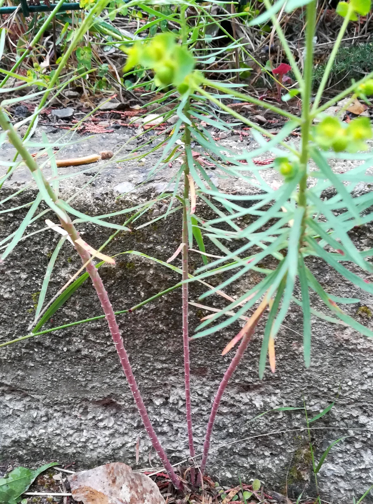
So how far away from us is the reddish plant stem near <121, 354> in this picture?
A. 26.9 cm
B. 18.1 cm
A. 26.9 cm
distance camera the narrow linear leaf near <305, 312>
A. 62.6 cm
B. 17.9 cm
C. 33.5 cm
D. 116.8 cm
B. 17.9 cm
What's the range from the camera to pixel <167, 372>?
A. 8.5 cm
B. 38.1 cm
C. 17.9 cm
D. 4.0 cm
B. 38.1 cm
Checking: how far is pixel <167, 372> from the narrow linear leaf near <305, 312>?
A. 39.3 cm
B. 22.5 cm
B. 22.5 cm
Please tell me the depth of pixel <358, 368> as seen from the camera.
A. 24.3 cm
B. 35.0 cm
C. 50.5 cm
B. 35.0 cm
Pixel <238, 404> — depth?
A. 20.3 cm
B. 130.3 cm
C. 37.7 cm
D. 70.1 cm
C. 37.7 cm
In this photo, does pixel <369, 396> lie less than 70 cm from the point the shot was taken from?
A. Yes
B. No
A. Yes
